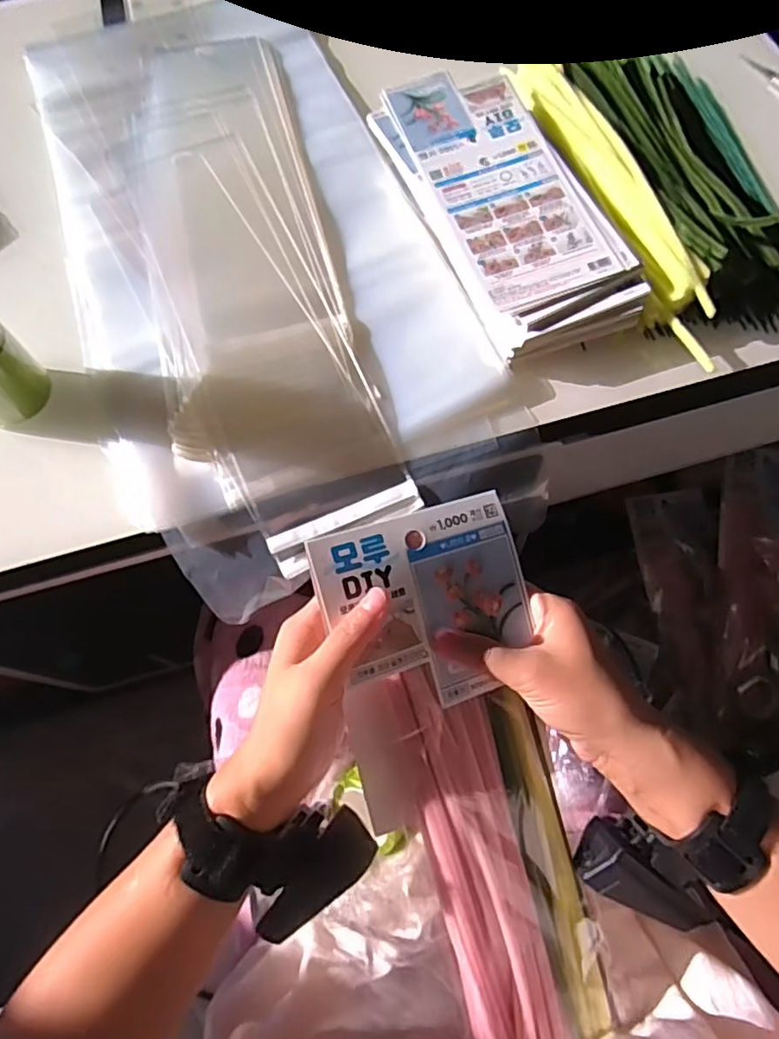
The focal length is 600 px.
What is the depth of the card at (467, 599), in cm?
32.3
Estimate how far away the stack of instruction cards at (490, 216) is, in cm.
52.8
